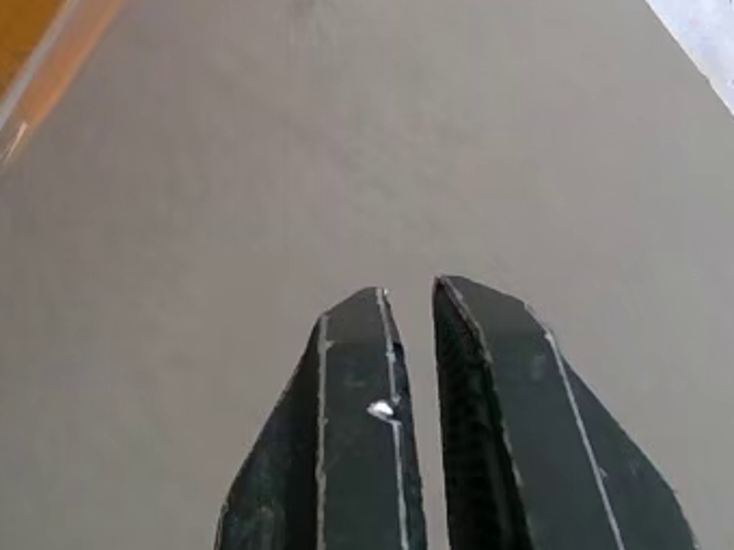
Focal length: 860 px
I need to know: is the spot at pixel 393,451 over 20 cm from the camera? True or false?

false

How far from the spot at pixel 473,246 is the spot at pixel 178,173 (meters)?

0.055 m

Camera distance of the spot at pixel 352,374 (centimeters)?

7.5 cm

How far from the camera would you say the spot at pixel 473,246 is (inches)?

6.1 in

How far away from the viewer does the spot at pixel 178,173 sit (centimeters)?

13.1 cm

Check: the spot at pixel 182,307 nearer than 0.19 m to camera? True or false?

true

